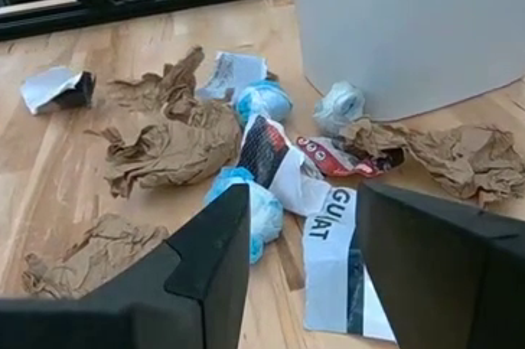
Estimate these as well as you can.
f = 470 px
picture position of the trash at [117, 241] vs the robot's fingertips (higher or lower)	Lower.
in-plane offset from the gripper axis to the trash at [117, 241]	0.104 metres left, 0.128 metres down.
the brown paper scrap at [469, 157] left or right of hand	Right.
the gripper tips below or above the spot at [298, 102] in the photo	Below.
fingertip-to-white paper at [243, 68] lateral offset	0.026 metres left.
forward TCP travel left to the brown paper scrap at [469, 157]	0.189 metres.
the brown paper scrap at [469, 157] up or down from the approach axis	Down.
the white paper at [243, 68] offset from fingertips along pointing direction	0.342 metres.
